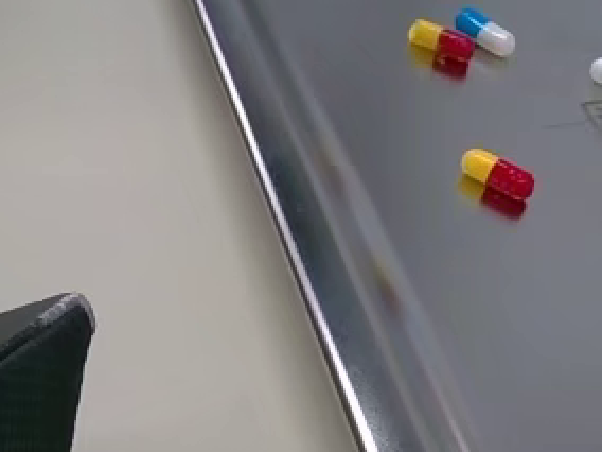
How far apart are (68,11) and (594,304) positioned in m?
0.166

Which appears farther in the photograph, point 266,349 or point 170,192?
point 170,192

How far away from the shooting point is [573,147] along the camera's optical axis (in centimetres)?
21.8

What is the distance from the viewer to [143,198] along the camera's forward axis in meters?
0.191

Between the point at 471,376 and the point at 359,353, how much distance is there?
0.107ft

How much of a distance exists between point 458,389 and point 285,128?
0.067 meters

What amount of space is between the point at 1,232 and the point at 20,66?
0.062 metres

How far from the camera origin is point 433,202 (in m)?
0.198

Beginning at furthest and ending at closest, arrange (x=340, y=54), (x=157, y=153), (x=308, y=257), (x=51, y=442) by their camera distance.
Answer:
1. (x=340, y=54)
2. (x=157, y=153)
3. (x=308, y=257)
4. (x=51, y=442)

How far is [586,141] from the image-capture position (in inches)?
8.68

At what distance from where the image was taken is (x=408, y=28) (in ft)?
0.825

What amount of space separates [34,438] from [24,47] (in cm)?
17.2

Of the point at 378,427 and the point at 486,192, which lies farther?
the point at 486,192

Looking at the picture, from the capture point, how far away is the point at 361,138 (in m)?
0.211

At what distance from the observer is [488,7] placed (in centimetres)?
26.4

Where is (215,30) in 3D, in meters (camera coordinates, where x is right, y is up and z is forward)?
(-0.021, 0.047, 0.202)

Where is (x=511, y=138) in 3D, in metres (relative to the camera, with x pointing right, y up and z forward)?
(0.055, 0.022, 0.219)

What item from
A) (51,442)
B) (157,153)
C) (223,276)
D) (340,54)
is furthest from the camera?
(340,54)

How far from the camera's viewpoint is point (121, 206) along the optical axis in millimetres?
189

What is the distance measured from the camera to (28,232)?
18.2 centimetres

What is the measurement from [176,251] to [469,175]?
76mm

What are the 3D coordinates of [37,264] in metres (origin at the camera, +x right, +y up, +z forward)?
(-0.056, -0.008, 0.176)

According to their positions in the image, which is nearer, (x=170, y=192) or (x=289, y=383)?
(x=289, y=383)
